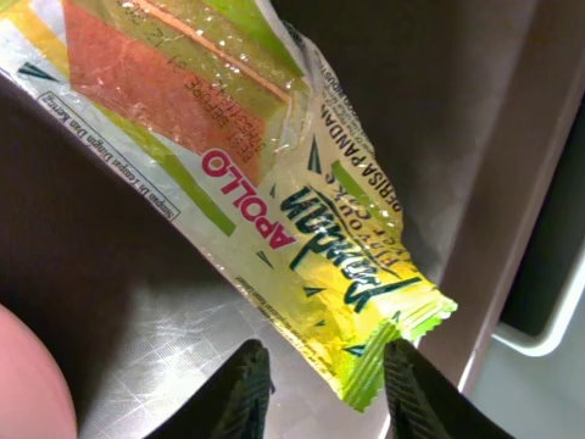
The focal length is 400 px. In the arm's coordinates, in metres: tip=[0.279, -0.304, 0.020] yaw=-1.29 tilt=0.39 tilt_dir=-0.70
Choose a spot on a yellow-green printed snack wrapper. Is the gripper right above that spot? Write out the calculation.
Yellow-green printed snack wrapper: at (190, 89)
Going straight down, the gripper lands at: (306, 339)
Offset right in the picture ~ -0.025 m
Offset up in the picture ~ 0.062 m
Picture right, in the arm's axes = (cos(yaw), sin(yaw)) = (cos(-1.29), sin(-1.29)) = (0.277, -0.961)
Picture up, in the arm's axes = (-sin(yaw), cos(yaw)) = (0.961, 0.277)
Move = offset right * picture right + offset up * picture up = -0.025 * (0.277, -0.961) + 0.062 * (0.961, 0.277) = (0.053, 0.041) m
New position = tip + move = (0.279, -0.304) + (0.053, 0.041) = (0.332, -0.263) m
Distance to move = sqrt(0.053**2 + 0.041**2) = 0.067 m
Lined up (within 0.02 m)? 0.067 >= 0.02, so no
